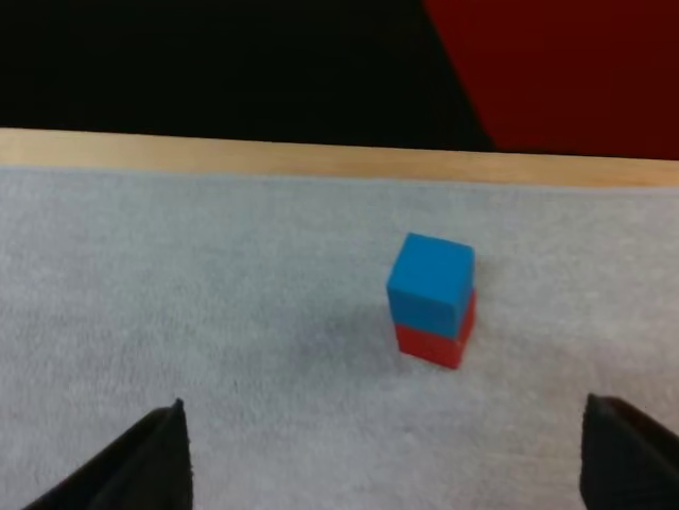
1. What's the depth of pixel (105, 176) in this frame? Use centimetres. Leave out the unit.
55.0
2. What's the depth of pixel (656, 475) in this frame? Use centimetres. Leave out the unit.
8.3
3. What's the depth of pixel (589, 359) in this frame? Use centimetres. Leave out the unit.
39.4
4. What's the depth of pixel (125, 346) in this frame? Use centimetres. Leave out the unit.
45.0
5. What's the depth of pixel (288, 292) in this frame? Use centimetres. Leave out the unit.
45.4
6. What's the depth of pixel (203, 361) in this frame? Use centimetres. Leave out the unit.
43.4
